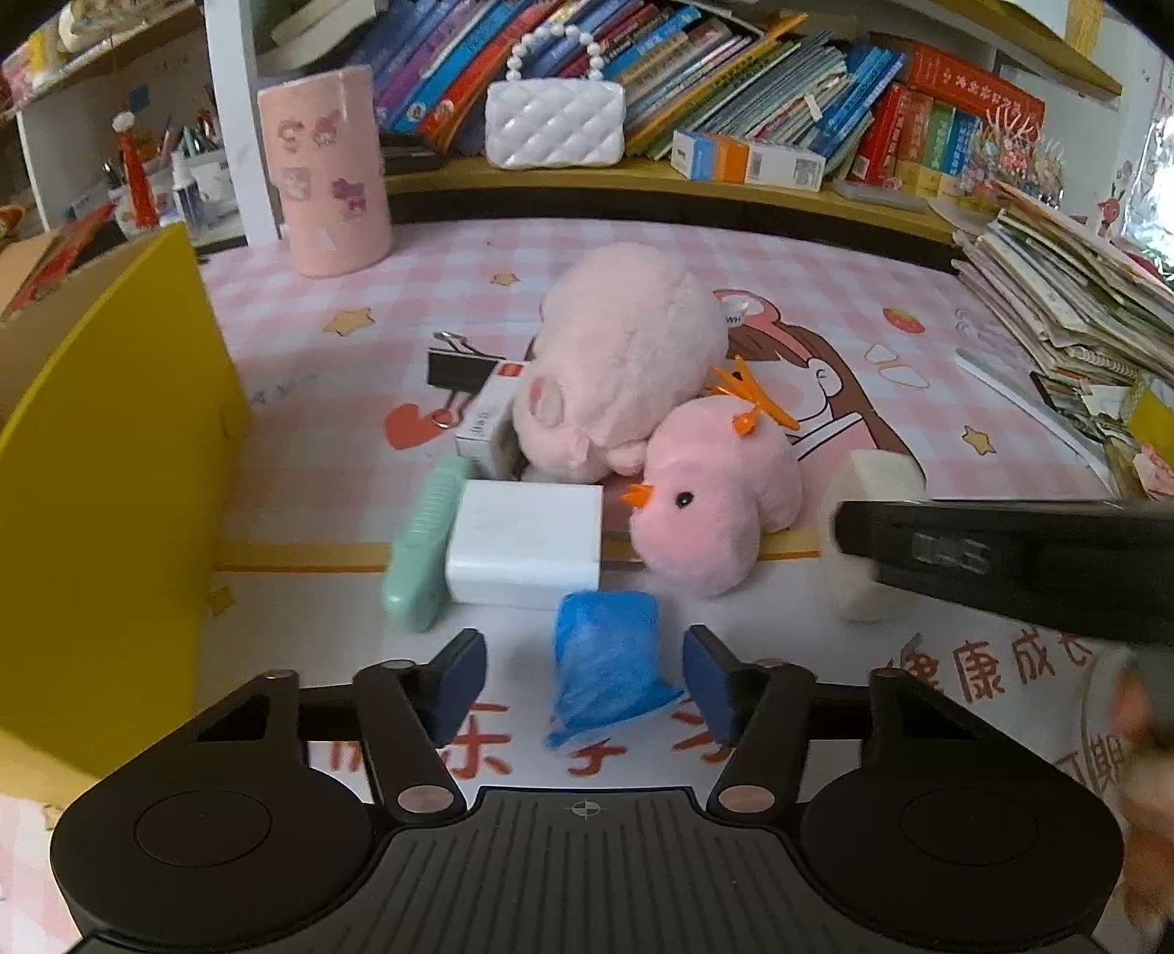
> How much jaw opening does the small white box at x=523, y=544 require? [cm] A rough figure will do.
Maybe 5 cm.
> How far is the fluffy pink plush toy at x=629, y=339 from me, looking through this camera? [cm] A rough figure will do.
The camera is 20 cm from the fluffy pink plush toy at x=629, y=339.
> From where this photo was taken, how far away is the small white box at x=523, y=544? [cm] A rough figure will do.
Around 18 cm.
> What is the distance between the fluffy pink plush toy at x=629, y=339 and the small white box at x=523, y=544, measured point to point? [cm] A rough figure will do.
roughly 8 cm
